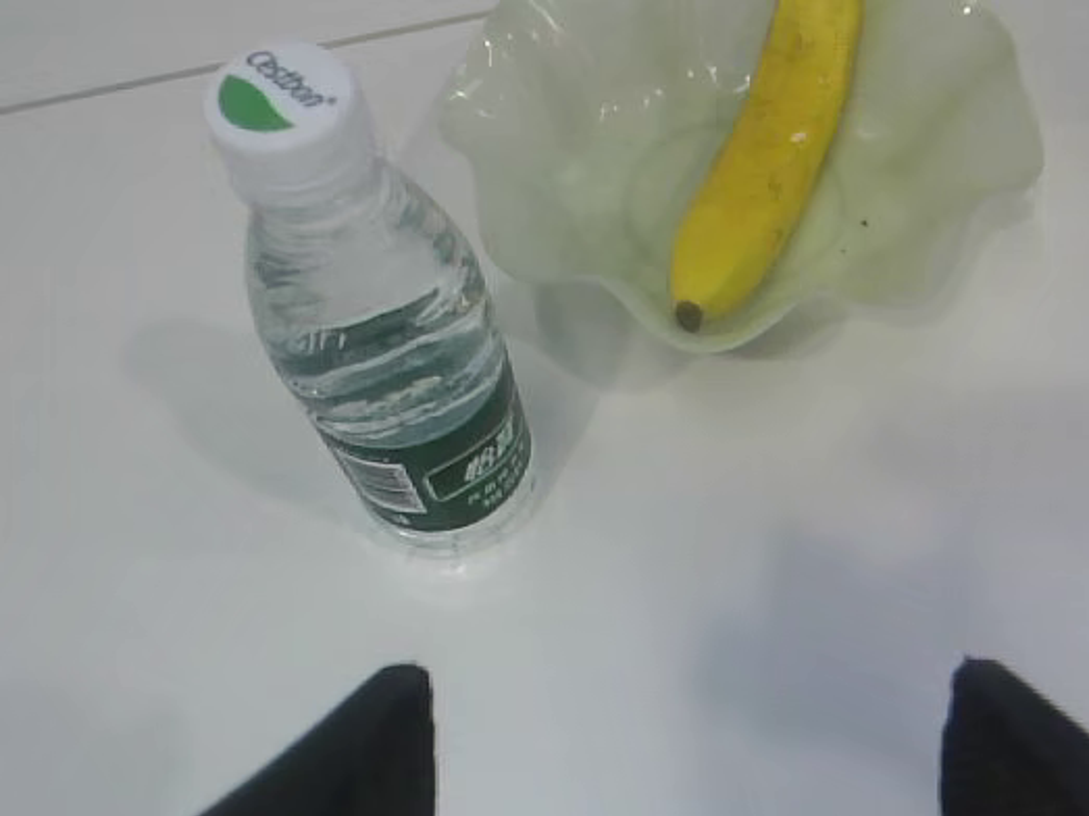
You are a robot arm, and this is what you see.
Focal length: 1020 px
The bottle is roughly 6 cm across.
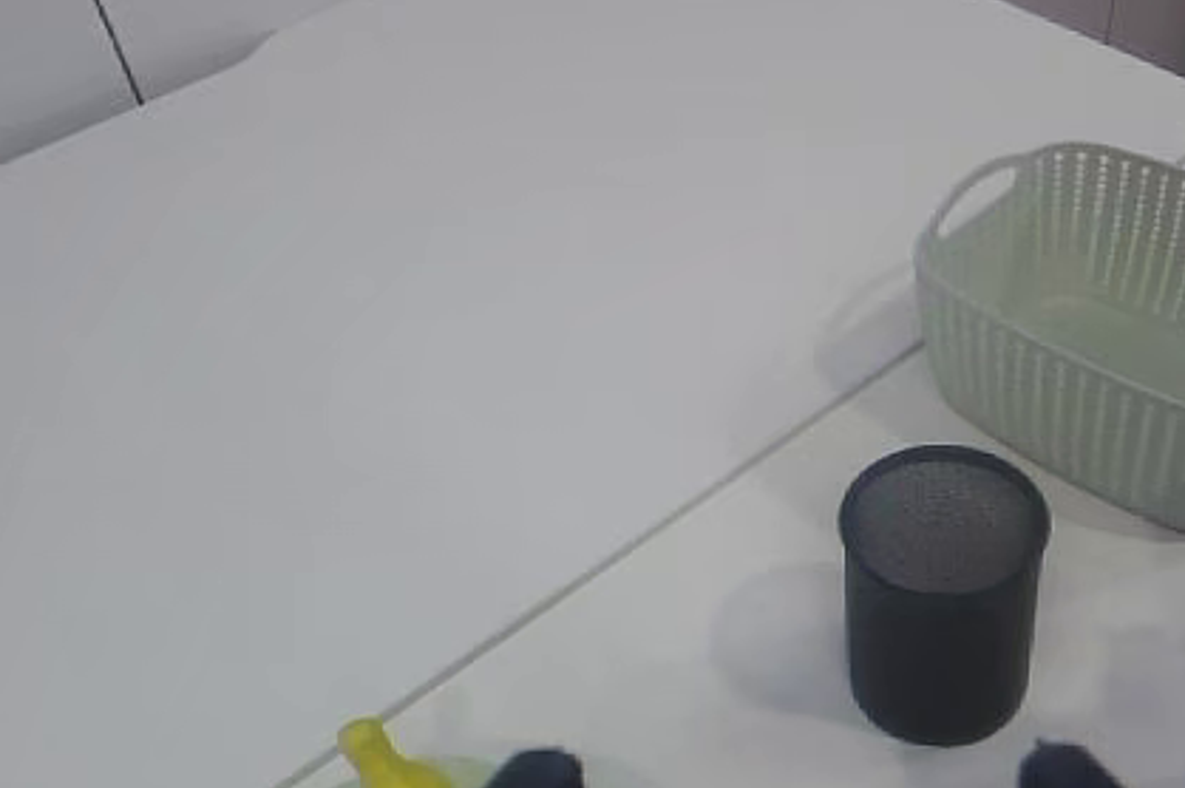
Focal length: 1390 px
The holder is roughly 7 cm across.
